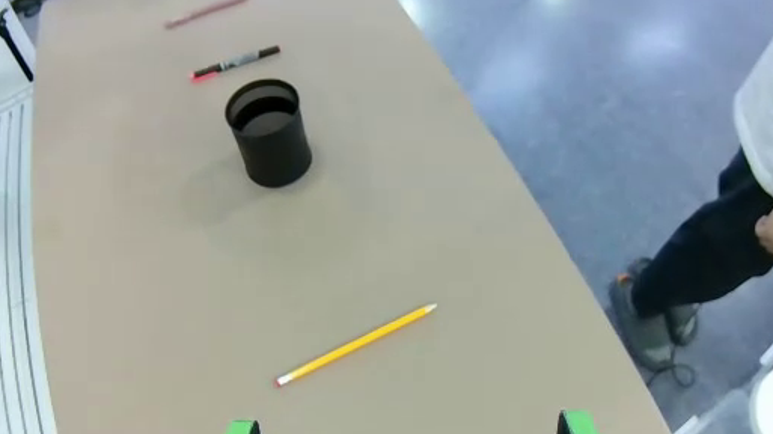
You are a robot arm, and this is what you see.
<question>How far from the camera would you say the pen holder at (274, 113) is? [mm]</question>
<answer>Approximately 600 mm.</answer>
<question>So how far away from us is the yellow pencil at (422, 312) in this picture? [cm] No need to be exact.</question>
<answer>56 cm or so.</answer>
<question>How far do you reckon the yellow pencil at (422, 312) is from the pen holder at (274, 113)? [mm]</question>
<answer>It comes to 282 mm.</answer>
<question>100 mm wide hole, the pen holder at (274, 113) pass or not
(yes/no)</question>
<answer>yes</answer>
